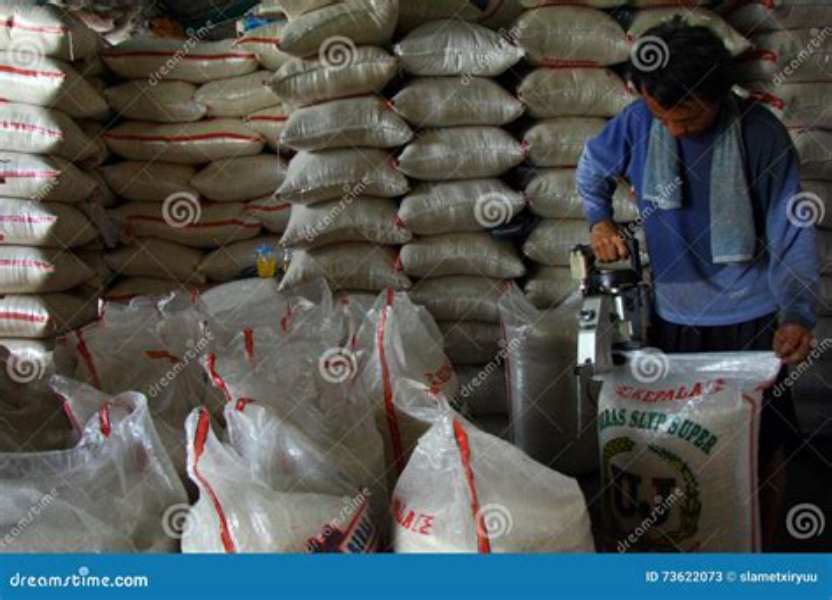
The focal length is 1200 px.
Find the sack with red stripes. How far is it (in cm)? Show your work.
Pixel: (683, 451)
Edges: (667, 551), (697, 355)
Size in the image = sqrt((697 - 667)**2 + (551 - 355)**2) = 198 px
Real size ~ 47.0 cm
Distance from the camera = focal length * real size / size in the image = 1200 * 47.0 / 198 = 284.8 cm
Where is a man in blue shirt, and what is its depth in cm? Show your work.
Pixel: (713, 220)
Edges: (653, 30), (769, 539)
Size in the image = sqrt((769 - 653)**2 + (539 - 30)**2) = 522 px
Real size ~ 134.0 cm
Distance from the camera = focal length * real size / size in the image = 1200 * 134.0 / 522 = 308.0 cm
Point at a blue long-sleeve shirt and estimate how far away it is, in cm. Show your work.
Pixel: (692, 223)
Edges: (604, 130), (813, 311)
Size in the image = sqrt((813 - 604)**2 + (311 - 130)**2) = 276 px
Real size ~ 72.0 cm
Distance from the camera = focal length * real size / size in the image = 1200 * 72.0 / 276 = 313.0 cm
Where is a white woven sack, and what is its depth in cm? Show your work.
Pixel: (185, 141)
Edges: (106, 141), (264, 141)
Size in the image = 264 - 106 = 158 px
Real size ~ 59.5 cm
Distance from the camera = focal length * real size / size in the image = 1200 * 59.5 / 158 = 451.9 cm
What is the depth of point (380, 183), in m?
3.995
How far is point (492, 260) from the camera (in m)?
4.020
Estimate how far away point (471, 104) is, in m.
3.937
